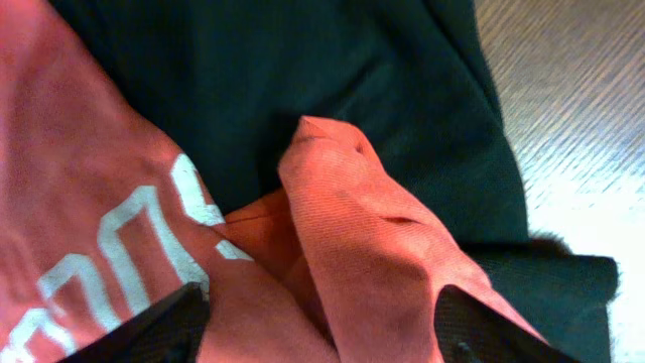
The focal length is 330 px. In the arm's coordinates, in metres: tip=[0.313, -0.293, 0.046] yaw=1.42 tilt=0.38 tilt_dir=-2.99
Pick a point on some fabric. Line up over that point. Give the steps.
Fabric: at (324, 268)
Where the gripper would land: (323, 283)
Error right in the image ≈ -0.001 m
Error up in the image ≈ 0.004 m
Image right, in the arm's axes = (cos(yaw), sin(yaw)) = (cos(1.42), sin(1.42)) = (0.150, 0.989)
Image up, in the arm's axes = (-sin(yaw), cos(yaw)) = (-0.989, 0.150)
Move = error right · image right + error up · image up = -0.001 · (0.150, 0.989) + 0.004 · (-0.989, 0.150) = (-0.004, 0.000) m
Target = tip + move = (0.313, -0.293) + (-0.004, 0.000) = (0.309, -0.293) m
Distance to move = √((-0.004)² + 0.000²) = 0.004 m
Lined up already (within 0.02 m)? 0.004 < 0.02, so yes
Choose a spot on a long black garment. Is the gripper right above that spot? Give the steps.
Long black garment: at (223, 67)
Where the gripper would land: (323, 283)
Error right in the image ≈ -0.043 m
Error up in the image ≈ 0.077 m
Image right, in the arm's axes = (cos(yaw), sin(yaw)) = (cos(1.42), sin(1.42)) = (0.150, 0.989)
Image up, in the arm's axes = (-sin(yaw), cos(yaw)) = (-0.989, 0.150)
Move = error right · image right + error up · image up = -0.043 · (0.150, 0.989) + 0.077 · (-0.989, 0.150) = (-0.083, -0.031) m
Target = tip + move = (0.313, -0.293) + (-0.083, -0.031) = (0.230, -0.324) m
Distance to move = √((-0.083)² + (-0.031)²) = 0.089 m
Lined up (within 0.02 m)? 0.089 ≥ 0.02, so no
